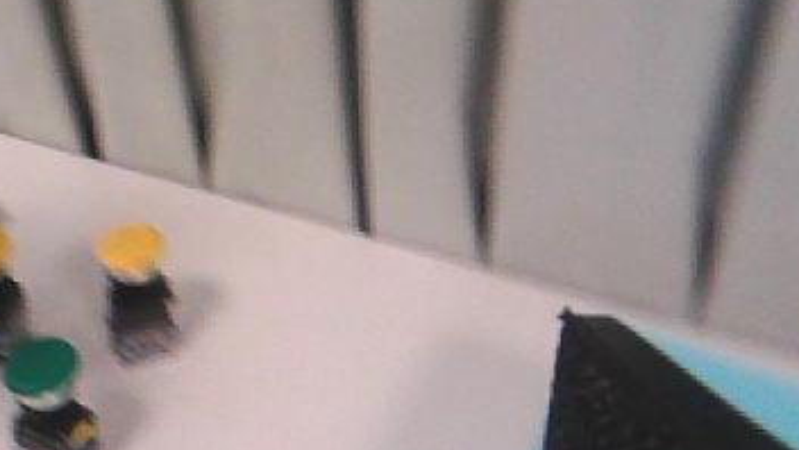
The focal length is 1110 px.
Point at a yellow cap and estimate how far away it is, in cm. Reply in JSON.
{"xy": [130, 251], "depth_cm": 63.3}
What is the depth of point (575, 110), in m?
0.61
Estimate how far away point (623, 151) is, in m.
0.61
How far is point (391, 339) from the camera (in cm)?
67.0
